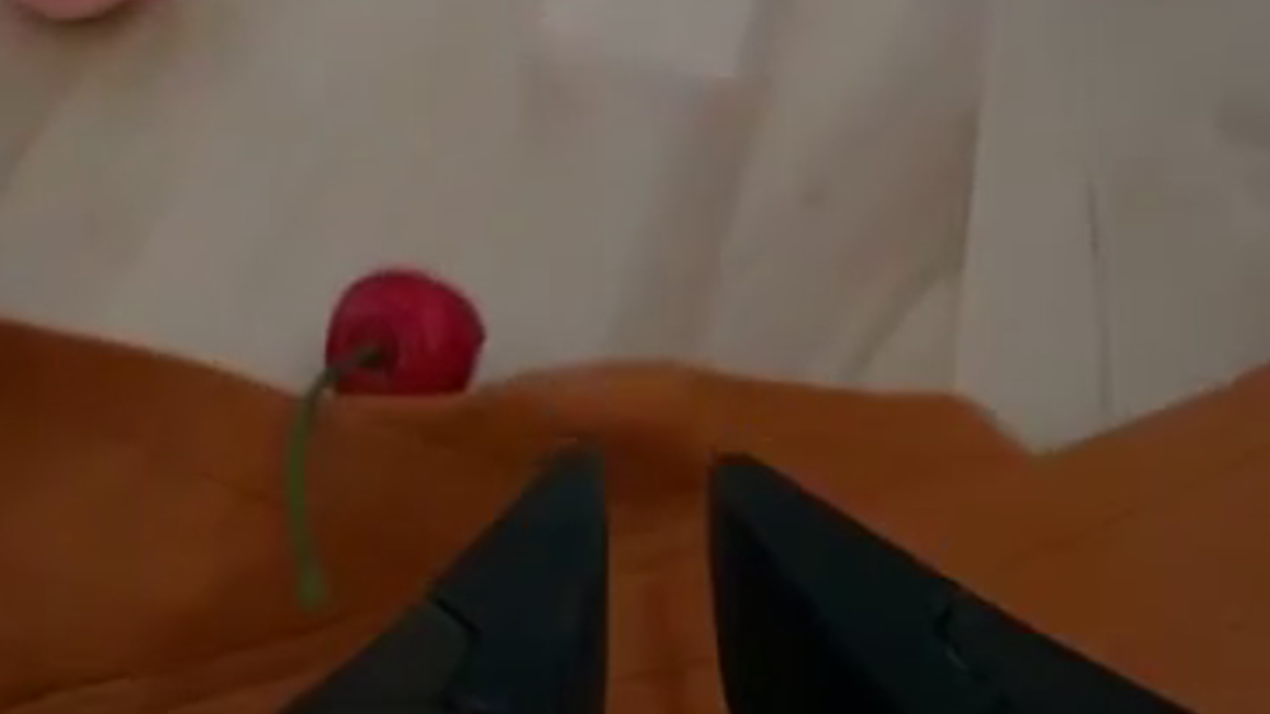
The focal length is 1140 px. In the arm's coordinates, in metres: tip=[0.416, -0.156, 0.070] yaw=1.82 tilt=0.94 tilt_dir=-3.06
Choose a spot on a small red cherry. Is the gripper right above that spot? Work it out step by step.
Small red cherry: at (404, 334)
Where the gripper would land: (522, 701)
Offset right in the image ≈ -0.023 m
Offset up in the image ≈ 0.045 m
Image right, in the arm's axes = (cos(yaw), sin(yaw)) = (cos(1.82), sin(1.82)) = (-0.247, 0.969)
Image up, in the arm's axes = (-sin(yaw), cos(yaw)) = (-0.969, -0.247)
Move = offset right * image right + offset up * image up = -0.023 * (-0.247, 0.969) + 0.045 * (-0.969, -0.247) = (-0.038, -0.033) m
New position = tip + move = (0.416, -0.156) + (-0.038, -0.033) = (0.378, -0.189) m
Distance to move = sqrt((-0.038)^2 + (-0.033)^2) = 0.050 m
Lined up (within 0.02 m)? 0.050 >= 0.02, so no
